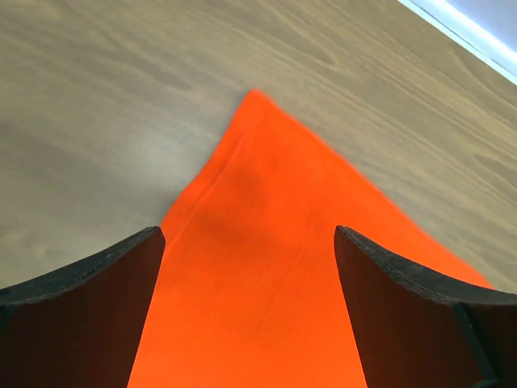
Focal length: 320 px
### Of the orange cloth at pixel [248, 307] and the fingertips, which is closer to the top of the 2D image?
the fingertips

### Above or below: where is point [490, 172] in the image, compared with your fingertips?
above

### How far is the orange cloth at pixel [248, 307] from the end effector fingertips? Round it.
5 in

